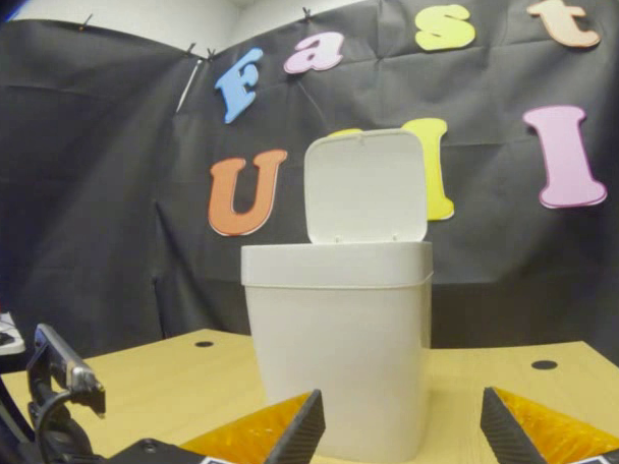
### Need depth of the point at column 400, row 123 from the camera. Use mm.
808 mm from the camera.

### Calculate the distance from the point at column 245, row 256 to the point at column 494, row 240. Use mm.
I get 562 mm.

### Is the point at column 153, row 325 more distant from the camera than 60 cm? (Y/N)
Y.

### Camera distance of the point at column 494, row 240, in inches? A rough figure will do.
25 in from the camera.

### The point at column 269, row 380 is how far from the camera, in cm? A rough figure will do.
I'd estimate 34 cm.

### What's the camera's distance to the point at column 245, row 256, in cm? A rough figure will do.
Depth: 35 cm.

